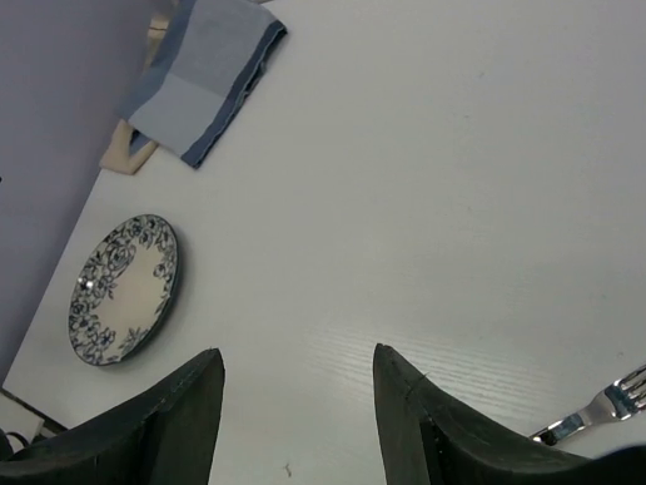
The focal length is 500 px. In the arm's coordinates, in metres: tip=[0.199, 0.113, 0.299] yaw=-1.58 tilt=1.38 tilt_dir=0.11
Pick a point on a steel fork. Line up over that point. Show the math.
Steel fork: at (642, 389)
Going straight down, the gripper lands at: (509, 463)
Error right in the picture ~ 0.096 m
Error up in the picture ~ 0.039 m
Picture right, in the arm's axes = (cos(yaw), sin(yaw)) = (cos(-1.58), sin(-1.58)) = (-0.009, -1.000)
Picture up, in the arm's axes = (-sin(yaw), cos(yaw)) = (1.000, -0.009)
Move = error right * picture right + error up * picture up = 0.096 * (-0.009, -1.000) + 0.039 * (1.000, -0.009) = (0.038, -0.096) m
Target = tip + move = (0.199, 0.113) + (0.038, -0.096) = (0.237, 0.017) m
Distance to move = sqrt(0.038**2 + (-0.096)**2) = 0.103 m
Lined up to begin with (within 0.02 m)? 0.103 >= 0.02, so no
